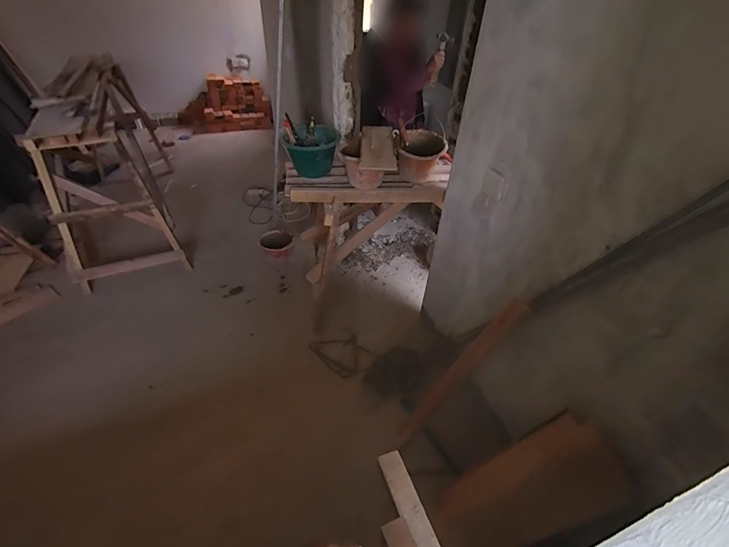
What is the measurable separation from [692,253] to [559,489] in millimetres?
799

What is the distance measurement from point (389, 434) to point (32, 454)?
1.823 metres

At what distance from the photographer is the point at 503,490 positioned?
48.52 inches

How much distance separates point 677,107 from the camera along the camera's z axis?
71.9 cm

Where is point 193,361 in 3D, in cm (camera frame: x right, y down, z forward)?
(-108.5, 55.8, 223.4)

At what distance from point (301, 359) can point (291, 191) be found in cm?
100.8

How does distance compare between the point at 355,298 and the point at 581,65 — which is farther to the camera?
the point at 355,298

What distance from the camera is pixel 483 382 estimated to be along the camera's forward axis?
4.515 ft

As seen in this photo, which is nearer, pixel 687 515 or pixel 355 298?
pixel 687 515

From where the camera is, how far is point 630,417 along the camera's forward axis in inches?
37.67

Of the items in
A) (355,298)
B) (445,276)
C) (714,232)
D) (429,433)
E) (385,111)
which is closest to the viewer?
(714,232)

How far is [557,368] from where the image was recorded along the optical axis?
1.167 meters

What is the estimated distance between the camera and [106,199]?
2.144 metres

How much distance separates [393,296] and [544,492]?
1.424 m

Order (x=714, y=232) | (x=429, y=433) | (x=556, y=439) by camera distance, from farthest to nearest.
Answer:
1. (x=429, y=433)
2. (x=556, y=439)
3. (x=714, y=232)

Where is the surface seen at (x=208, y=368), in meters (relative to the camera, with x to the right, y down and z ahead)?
(-0.977, 0.597, 2.211)

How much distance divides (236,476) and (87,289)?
1.513 meters

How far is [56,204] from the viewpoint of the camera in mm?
2103

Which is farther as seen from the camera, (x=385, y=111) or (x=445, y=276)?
(x=385, y=111)

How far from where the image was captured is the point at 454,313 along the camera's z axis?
5.829 ft

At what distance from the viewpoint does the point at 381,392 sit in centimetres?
183.3

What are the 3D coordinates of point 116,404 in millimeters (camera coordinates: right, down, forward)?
(-1426, 752, 2026)

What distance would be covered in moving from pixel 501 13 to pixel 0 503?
114.25 inches
